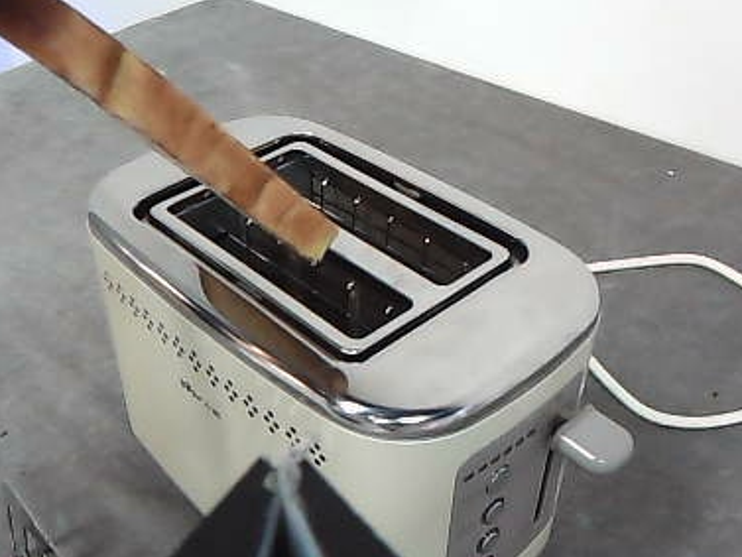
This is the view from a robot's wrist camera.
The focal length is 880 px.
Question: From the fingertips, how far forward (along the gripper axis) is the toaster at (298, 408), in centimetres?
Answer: 19.7 centimetres

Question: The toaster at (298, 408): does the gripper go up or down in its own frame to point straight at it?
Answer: down

